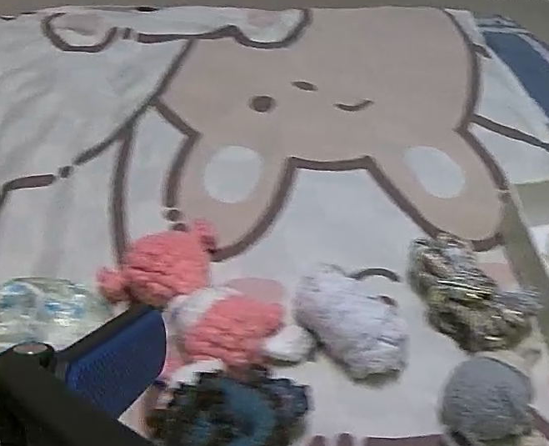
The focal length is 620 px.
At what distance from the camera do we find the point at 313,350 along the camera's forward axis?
39.5 cm

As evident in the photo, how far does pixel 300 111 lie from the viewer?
0.559 metres

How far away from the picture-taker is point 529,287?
41.4 centimetres

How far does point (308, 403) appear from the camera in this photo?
33.8 centimetres

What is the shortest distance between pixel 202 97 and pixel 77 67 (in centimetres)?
14.3

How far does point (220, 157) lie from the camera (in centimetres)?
51.4

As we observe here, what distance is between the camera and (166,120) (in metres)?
0.542

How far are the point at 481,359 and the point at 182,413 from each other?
0.564ft

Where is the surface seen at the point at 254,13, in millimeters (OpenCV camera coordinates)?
(-26, -227, 657)

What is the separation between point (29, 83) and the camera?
0.574 meters

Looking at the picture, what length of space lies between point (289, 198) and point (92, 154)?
17.2 cm

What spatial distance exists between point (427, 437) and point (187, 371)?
0.146 metres

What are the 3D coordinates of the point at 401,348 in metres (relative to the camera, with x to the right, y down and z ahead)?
(0.076, 0.077, 0.371)

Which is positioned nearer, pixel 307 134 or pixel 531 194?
pixel 531 194

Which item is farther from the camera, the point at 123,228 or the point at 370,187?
the point at 370,187

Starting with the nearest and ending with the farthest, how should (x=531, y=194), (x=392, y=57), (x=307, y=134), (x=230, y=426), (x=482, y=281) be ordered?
(x=230, y=426) → (x=482, y=281) → (x=531, y=194) → (x=307, y=134) → (x=392, y=57)

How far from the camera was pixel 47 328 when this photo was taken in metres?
0.356

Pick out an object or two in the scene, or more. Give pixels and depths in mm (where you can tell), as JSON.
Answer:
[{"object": "grey ball", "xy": [489, 395], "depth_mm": 325}, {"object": "pink doll", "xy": [197, 299], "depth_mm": 366}, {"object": "speckled knit", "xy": [464, 291], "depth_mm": 392}, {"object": "clear charm", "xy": [27, 308]}, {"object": "pale knit", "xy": [351, 312], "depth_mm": 374}, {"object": "blanket", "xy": [39, 124], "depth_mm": 536}]
